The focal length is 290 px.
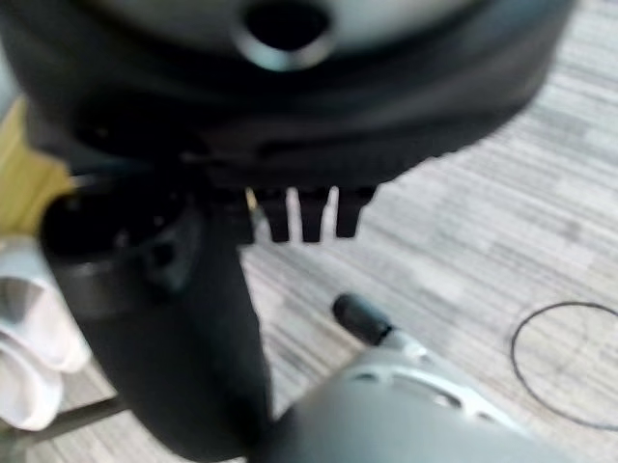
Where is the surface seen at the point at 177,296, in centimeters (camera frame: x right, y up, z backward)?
(-3.2, -1.4, -7.2)

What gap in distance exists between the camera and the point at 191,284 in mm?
75

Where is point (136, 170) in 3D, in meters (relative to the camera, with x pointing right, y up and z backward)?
(-0.038, 0.016, -0.066)

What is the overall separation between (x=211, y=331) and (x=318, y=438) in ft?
0.197

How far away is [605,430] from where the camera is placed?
0.407 metres

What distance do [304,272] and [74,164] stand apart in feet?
1.703

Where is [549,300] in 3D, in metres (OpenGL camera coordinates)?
(0.378, -0.093, -0.459)

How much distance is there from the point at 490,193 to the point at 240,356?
545 mm

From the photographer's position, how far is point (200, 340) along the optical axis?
8.1 centimetres

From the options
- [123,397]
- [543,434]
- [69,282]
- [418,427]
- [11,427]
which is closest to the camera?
[69,282]

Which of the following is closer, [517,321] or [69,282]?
[69,282]

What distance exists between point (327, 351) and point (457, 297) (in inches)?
9.51

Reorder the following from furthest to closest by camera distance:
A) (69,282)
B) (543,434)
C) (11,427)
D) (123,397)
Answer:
(543,434), (11,427), (123,397), (69,282)

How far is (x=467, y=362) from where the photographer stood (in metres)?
0.471

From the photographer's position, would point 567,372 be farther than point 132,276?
Yes

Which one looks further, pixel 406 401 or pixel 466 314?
pixel 466 314

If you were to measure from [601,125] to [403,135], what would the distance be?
2.129ft

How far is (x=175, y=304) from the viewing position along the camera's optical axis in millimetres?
72

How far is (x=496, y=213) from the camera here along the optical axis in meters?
0.499

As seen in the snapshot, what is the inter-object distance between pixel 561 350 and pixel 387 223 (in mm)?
325

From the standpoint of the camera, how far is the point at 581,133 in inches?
19.13

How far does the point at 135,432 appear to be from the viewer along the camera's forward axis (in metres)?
0.607

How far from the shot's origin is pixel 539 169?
19.45 inches
